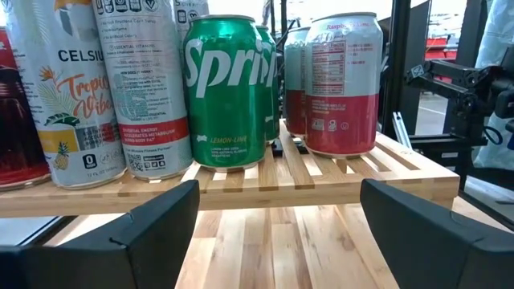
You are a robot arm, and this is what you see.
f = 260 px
Query: If the red-and-white can at 295,43 were shoved straight away from the red can at 24,167, which way would it slide in the camera's view, right or left?
A) left
B) right
Result: B)
Query: Which way, leftward or rightward in the camera's view, must the red can at 24,167 be slid to knock into the green can at 223,40?
A) rightward
B) leftward
Result: A)
Query: If both were the same real size, which would look smaller in the photo: the red-and-white can at 295,43 or the green can at 223,40?
A) the red-and-white can
B) the green can
Result: A)
